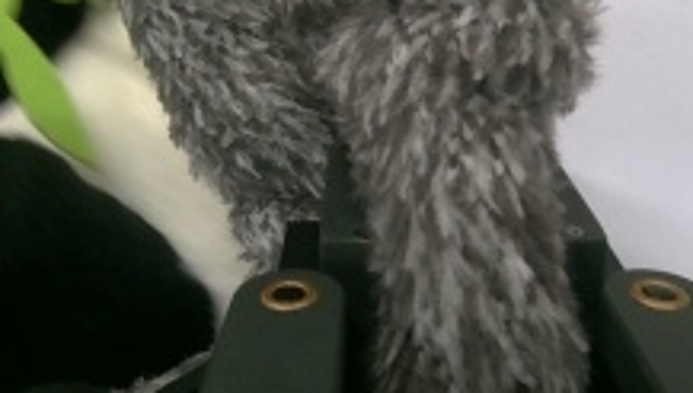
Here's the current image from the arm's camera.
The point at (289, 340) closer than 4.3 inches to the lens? yes
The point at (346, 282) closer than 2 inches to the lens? no
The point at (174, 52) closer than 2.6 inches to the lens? no
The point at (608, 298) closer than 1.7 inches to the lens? no
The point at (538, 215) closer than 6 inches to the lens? yes
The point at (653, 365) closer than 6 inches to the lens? yes
